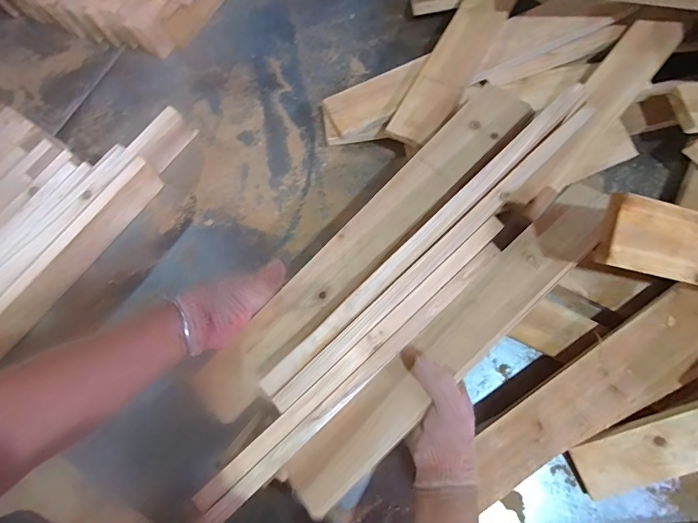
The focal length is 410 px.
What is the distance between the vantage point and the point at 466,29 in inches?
24.01

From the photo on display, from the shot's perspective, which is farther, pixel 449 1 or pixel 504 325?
pixel 449 1

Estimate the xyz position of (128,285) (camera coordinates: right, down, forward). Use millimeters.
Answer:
(-336, 36, 623)

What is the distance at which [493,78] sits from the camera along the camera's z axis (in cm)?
61.8

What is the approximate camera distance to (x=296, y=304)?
48.2 cm

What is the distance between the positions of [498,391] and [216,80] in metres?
0.674

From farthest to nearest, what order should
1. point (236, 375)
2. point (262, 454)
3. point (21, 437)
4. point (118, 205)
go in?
point (118, 205) > point (236, 375) > point (262, 454) > point (21, 437)

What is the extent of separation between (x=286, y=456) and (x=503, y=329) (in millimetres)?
268

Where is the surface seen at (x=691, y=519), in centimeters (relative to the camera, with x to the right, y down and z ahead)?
(44.1, 33.2, 52.1)

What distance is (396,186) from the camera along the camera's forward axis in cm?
51.0

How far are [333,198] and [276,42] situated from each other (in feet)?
1.053

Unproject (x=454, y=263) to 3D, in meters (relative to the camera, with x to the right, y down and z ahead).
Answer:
(0.123, 0.002, 0.471)

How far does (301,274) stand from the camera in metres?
0.495

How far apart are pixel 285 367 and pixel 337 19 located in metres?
0.625

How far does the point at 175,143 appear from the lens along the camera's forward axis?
0.646m

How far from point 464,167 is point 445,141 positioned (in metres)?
0.046

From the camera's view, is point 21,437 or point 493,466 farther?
point 493,466

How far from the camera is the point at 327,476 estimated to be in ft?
1.435

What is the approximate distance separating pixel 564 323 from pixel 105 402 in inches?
21.91

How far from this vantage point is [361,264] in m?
0.481

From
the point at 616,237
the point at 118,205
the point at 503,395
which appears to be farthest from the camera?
the point at 118,205

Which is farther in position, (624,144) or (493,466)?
(624,144)

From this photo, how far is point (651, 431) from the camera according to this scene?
0.495 meters
